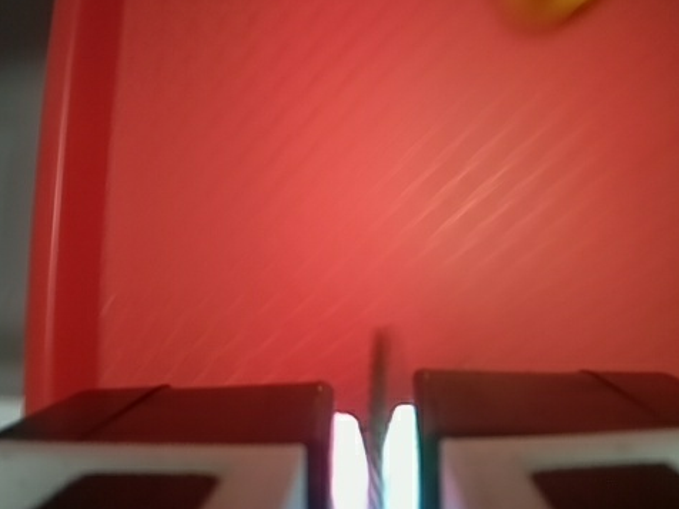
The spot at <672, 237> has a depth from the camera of 15.5 cm.
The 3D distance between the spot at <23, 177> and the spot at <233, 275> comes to 11.2 cm.
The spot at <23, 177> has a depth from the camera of 20.4 cm.
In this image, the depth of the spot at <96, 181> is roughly 18.2 cm.
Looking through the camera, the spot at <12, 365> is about 19.7 cm away.
